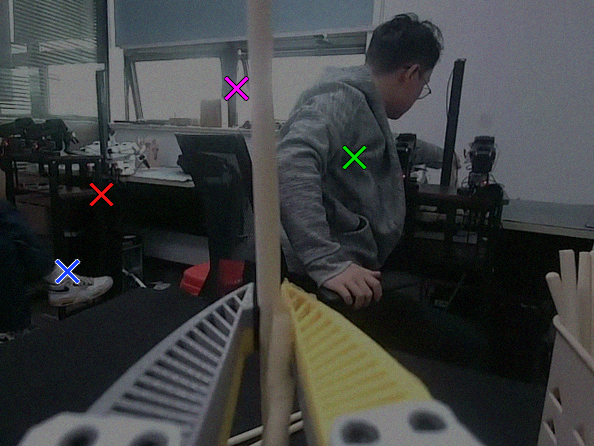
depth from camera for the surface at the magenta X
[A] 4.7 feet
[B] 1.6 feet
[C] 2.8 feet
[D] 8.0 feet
[D]
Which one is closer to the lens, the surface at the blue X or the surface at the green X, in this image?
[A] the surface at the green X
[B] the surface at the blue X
[A]
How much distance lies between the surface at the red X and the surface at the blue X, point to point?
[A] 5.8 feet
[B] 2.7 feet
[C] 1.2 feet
[C]
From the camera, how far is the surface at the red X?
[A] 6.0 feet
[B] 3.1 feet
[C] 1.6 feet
[A]
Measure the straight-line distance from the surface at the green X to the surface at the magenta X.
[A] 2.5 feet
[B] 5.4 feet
[B]
